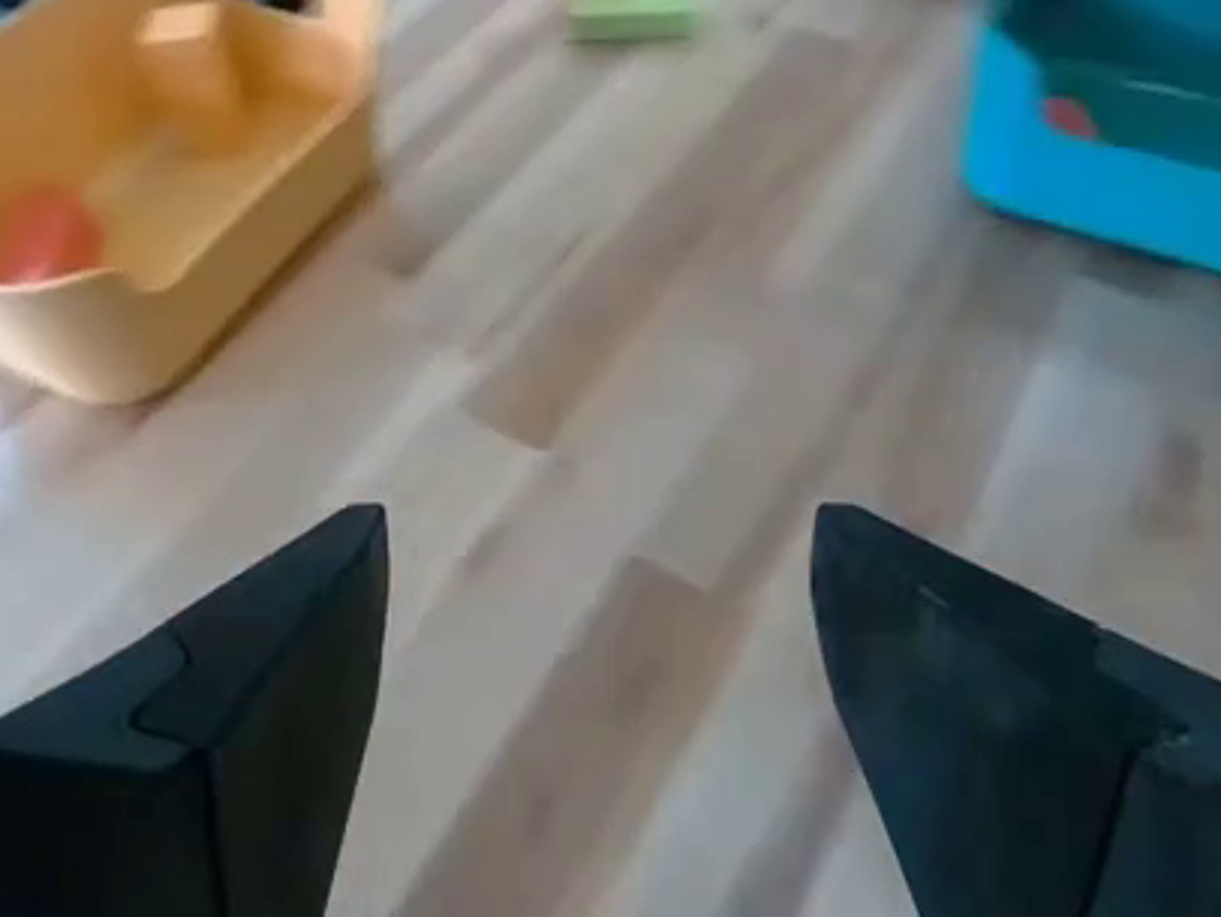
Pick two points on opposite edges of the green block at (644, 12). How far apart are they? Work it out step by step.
Real span: about 6.5 cm
Edge pixels: (569, 12), (699, 12)
Span in pixels = 699 - 569 = 130 px
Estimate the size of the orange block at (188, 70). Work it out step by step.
Real span: about 6.2 cm
Edge pixels: (173, 8), (209, 151)
Span in pixels = sqrt((209 - 173)^2 + (151 - 8)^2) = 147 px
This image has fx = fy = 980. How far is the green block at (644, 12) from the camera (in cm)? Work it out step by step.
Depth = focal length * real span / span in pixels = 980 * 6.5 / 130 = 49.0 cm
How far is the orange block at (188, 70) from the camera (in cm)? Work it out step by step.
Depth = focal length * real span / span in pixels = 980 * 6.2 / 147 = 41.3 cm
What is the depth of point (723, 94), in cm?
46.4
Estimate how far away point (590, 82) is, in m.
0.479
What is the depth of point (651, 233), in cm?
40.8
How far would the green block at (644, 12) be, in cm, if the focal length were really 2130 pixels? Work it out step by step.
Depth = focal length * real span / span in pixels = 2130 * 6.5 / 130 = 106.5 cm
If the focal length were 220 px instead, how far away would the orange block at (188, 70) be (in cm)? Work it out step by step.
Depth = focal length * real span / span in pixels = 220 * 6.2 / 147 = 9.3 cm
